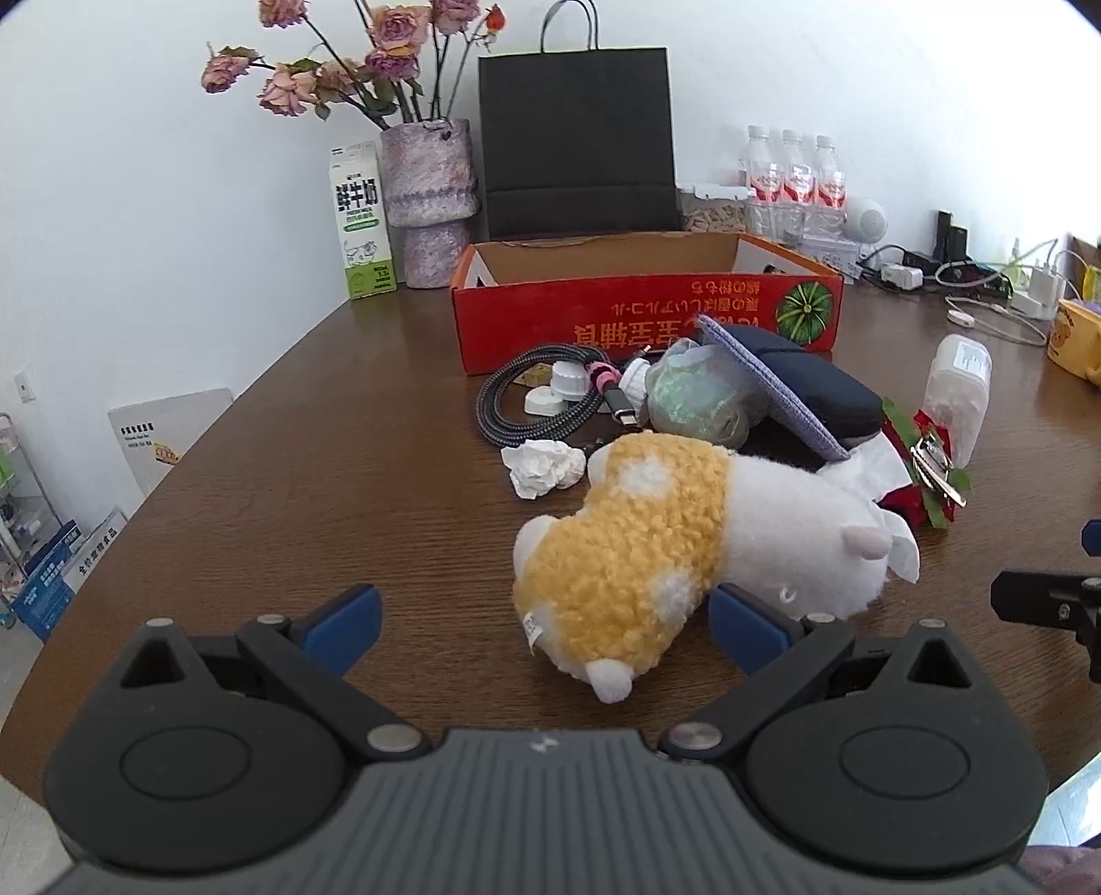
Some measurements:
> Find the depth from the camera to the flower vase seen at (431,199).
I'd say 60.3 cm.
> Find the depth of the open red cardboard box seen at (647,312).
I'd say 37.6 cm.
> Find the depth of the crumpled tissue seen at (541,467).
I'd say 25.3 cm.
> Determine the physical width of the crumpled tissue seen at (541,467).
roughly 2.6 cm
